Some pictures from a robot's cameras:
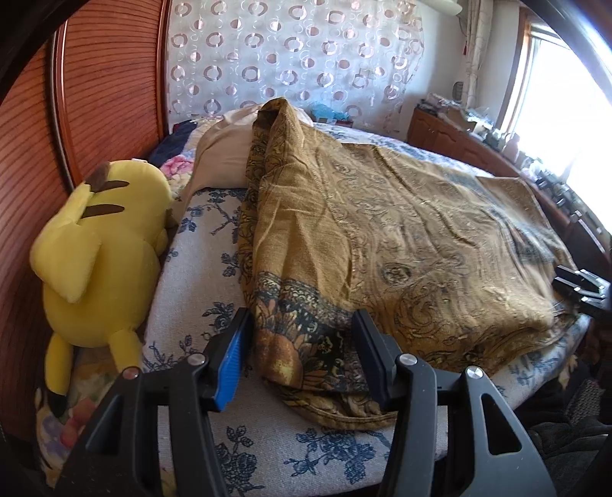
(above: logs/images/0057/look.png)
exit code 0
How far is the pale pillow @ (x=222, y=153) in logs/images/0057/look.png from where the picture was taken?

0.222 m

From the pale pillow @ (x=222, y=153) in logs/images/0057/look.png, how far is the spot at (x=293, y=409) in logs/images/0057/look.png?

0.236 m

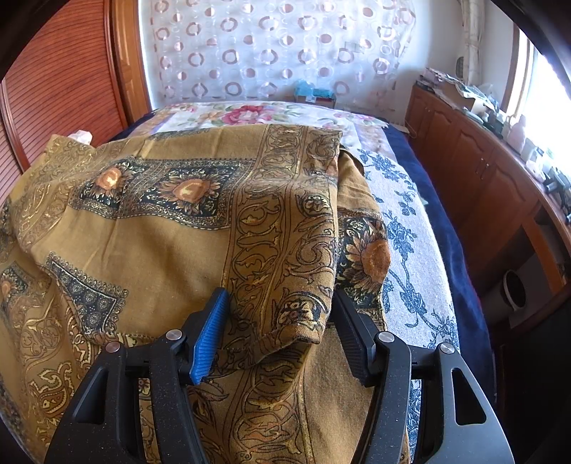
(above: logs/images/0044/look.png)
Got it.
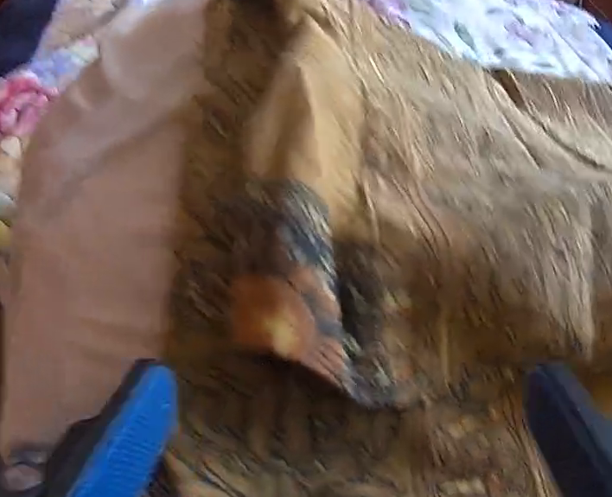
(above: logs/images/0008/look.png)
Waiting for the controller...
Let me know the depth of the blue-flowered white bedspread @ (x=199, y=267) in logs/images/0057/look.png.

0.141 m

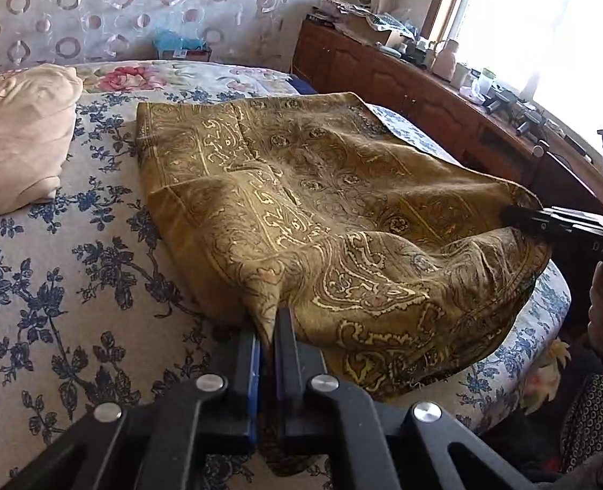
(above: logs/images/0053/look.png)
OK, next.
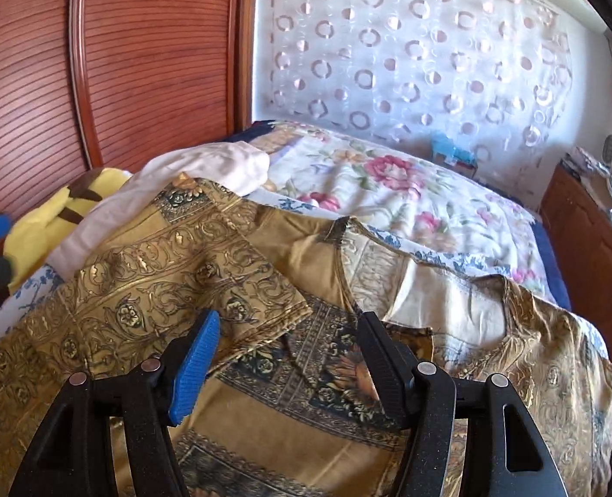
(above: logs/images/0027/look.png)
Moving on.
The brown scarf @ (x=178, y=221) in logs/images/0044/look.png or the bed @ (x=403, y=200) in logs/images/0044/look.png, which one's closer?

the brown scarf

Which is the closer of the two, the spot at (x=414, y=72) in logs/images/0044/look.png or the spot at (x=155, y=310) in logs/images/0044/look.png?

the spot at (x=155, y=310) in logs/images/0044/look.png

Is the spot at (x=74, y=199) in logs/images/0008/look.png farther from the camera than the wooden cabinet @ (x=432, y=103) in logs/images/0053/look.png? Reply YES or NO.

NO

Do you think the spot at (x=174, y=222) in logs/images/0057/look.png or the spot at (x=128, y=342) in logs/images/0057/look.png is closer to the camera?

the spot at (x=128, y=342) in logs/images/0057/look.png

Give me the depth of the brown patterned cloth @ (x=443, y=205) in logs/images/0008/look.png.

0.172 m

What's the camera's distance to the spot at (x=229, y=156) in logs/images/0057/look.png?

0.215 m

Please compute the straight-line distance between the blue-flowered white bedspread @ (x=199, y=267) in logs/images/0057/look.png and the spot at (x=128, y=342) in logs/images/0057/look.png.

0.225 m

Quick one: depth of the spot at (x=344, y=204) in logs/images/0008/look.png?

0.162 m

